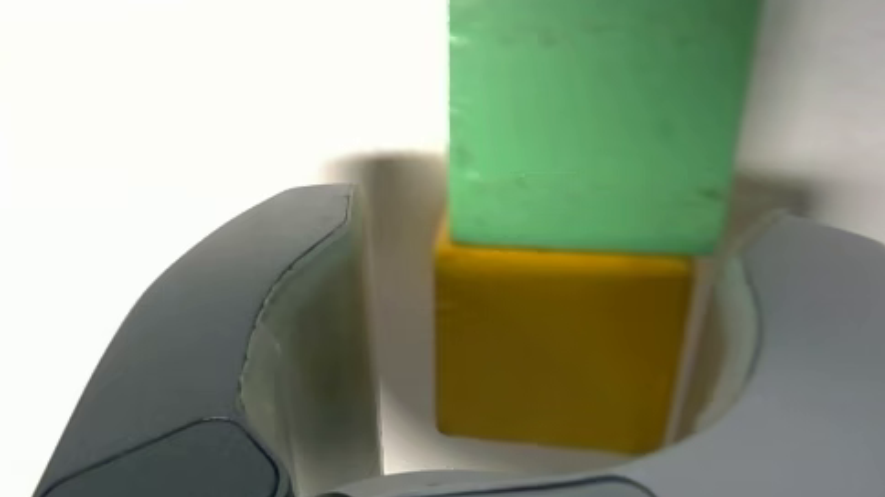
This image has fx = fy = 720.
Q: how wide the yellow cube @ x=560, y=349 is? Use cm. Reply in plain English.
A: The true width of the yellow cube @ x=560, y=349 is 3.9 centimeters.
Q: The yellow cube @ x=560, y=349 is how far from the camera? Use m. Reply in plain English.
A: From where the picture was taken, the yellow cube @ x=560, y=349 is about 0.118 meters away.
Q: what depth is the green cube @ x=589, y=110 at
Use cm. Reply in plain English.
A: The green cube @ x=589, y=110 sits 10.4 centimeters from the camera.
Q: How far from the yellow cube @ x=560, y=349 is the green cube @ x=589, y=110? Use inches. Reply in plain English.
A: The distance of the green cube @ x=589, y=110 from the yellow cube @ x=560, y=349 is about 1.5 inches.
